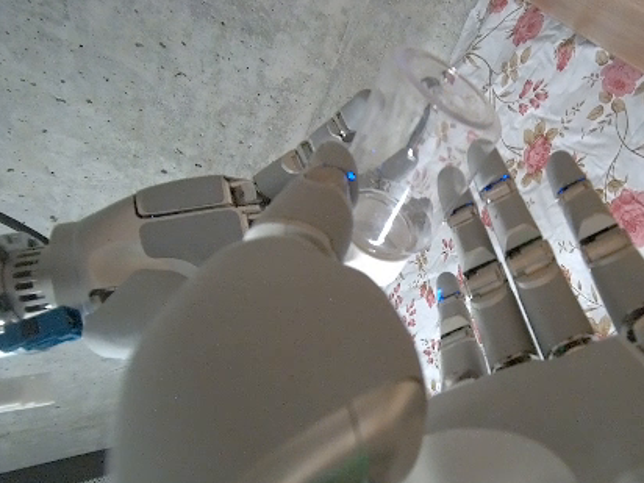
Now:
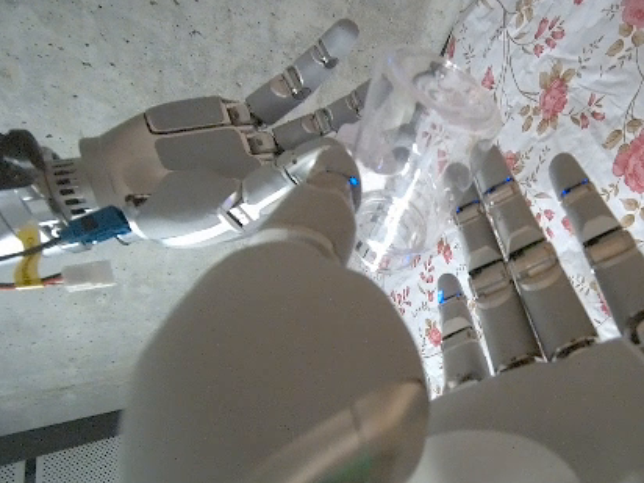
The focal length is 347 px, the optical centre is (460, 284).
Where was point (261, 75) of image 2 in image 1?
[247, 117]
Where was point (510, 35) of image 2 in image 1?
[496, 92]
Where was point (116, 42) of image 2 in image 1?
[95, 80]
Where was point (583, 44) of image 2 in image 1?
[566, 107]
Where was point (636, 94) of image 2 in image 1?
[616, 157]
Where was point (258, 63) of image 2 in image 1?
[244, 105]
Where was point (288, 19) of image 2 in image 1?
[277, 65]
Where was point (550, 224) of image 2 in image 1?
hidden
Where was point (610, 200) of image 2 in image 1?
hidden
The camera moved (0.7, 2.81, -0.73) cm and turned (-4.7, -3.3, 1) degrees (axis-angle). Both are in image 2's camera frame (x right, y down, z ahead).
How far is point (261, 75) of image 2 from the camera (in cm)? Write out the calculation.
Match in image 1: (247, 117)
Lens distortion: small, but non-square pixels can throw off triangulation
Estimated depth ≈ 67.2 cm
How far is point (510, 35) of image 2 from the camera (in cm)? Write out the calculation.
Match in image 1: (496, 92)
Lens distortion: small, but non-square pixels can throw off triangulation
Estimated depth ≈ 61.7 cm
